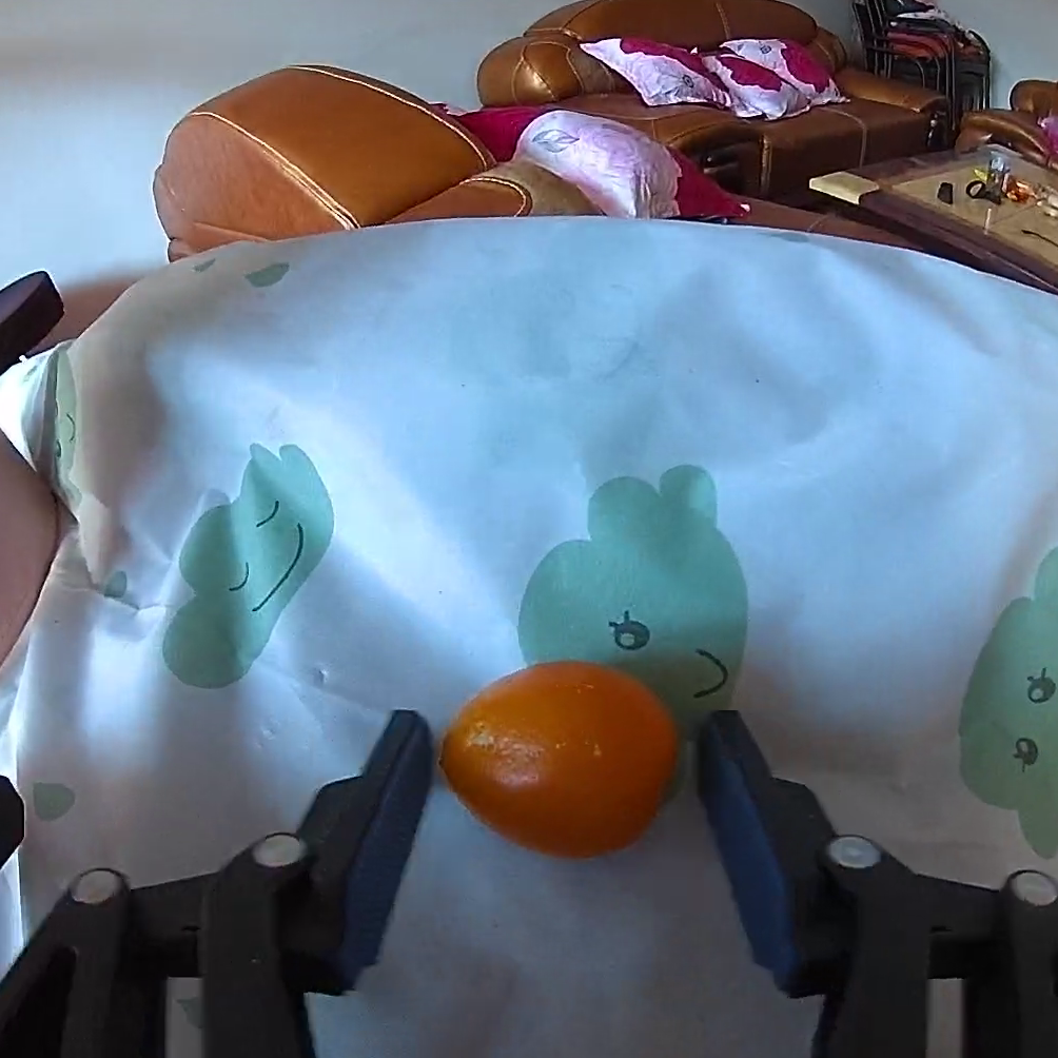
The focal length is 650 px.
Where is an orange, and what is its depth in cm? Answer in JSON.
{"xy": [561, 753], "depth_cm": 9.8}
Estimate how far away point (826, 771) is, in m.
0.113
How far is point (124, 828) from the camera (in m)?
0.107
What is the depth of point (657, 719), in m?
0.105
